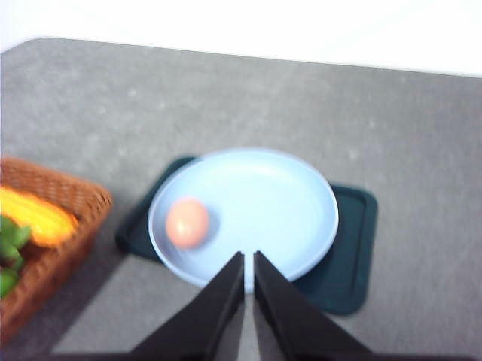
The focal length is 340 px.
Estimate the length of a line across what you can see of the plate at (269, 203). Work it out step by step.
True size: about 19.5 cm
Opposite edges: (147, 220), (337, 220)
Size in the image = 337 - 147 = 190 px
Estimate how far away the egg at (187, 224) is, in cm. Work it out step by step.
True size: about 5.2 cm
Opposite edges: (187, 198), (187, 247)
Size in the image = 247 - 198 = 49 px
Distance = focal length * true size / size in the image = 340 * 5.2 / 49 = 36.1 cm
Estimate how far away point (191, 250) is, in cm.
35.1
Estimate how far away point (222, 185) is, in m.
0.416
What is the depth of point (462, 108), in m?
0.534
